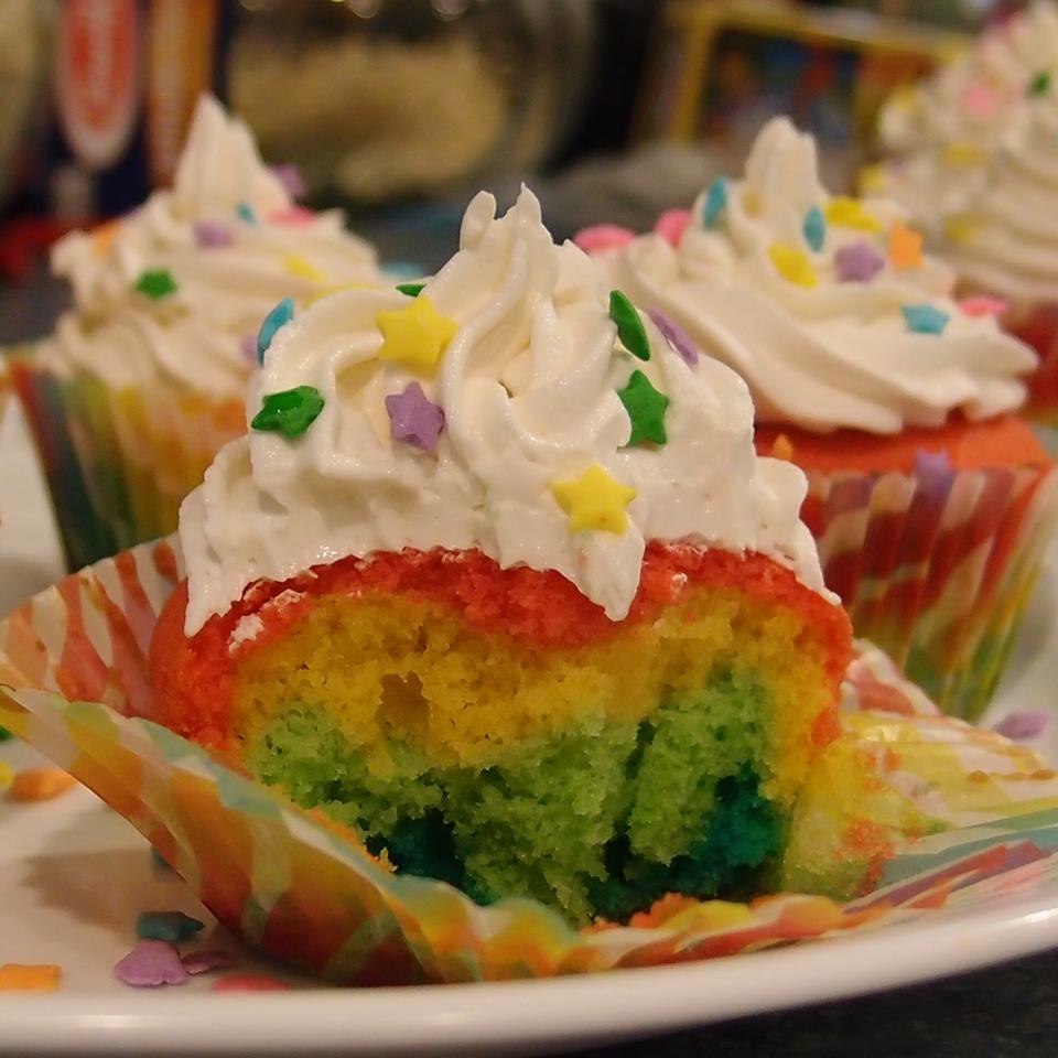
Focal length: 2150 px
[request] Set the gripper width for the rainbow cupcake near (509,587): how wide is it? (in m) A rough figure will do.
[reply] 0.07m.
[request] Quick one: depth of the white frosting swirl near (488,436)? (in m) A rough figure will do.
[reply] 0.20m.
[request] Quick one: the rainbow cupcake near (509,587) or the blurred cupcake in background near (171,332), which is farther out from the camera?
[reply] The blurred cupcake in background.
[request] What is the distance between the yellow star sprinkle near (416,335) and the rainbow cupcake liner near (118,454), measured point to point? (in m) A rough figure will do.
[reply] 0.10m.
